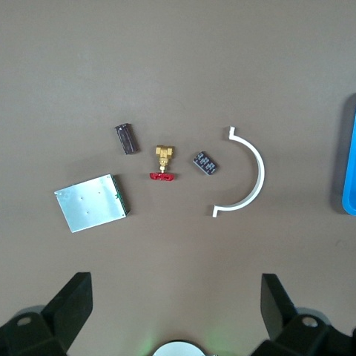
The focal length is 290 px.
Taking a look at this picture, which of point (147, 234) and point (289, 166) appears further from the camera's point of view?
point (147, 234)

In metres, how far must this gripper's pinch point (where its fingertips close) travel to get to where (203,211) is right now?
0.488

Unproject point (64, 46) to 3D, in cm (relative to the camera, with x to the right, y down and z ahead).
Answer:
(-23.0, -26.9, 60.0)

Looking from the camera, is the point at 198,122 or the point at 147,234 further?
the point at 147,234

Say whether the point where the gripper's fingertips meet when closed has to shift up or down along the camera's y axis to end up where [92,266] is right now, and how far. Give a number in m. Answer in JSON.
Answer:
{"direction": "down", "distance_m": 0.148}

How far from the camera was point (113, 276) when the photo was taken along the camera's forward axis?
2.281 feet

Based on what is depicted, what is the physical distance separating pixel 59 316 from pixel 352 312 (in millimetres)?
778

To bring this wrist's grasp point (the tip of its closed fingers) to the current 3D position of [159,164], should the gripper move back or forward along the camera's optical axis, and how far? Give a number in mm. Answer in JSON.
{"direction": "forward", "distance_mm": 471}

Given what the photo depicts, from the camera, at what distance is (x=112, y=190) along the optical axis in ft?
2.022

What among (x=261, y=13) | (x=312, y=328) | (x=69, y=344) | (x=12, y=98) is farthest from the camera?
(x=12, y=98)

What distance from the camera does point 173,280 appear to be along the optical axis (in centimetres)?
68.7

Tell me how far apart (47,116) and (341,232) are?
703 millimetres

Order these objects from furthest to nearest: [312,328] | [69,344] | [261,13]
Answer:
1. [261,13]
2. [69,344]
3. [312,328]

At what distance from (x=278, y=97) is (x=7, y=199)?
0.643 meters

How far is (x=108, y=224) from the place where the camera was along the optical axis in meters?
0.671

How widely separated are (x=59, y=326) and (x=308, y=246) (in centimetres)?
64.2

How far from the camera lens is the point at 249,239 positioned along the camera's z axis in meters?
0.653

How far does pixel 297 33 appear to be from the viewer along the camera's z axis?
0.562 m

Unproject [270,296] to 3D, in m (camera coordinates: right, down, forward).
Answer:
(0.042, 0.055, 0.128)

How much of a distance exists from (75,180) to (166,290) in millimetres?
337

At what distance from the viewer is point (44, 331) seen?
101mm

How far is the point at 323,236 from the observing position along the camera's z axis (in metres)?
0.639

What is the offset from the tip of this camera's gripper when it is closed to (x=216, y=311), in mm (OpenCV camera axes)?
(95, 263, 531)

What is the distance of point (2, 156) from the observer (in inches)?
25.82

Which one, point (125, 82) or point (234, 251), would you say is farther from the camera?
point (234, 251)

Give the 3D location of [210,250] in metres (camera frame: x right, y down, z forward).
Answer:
(0.076, 0.169, 0.665)

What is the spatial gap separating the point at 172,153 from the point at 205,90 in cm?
14.8
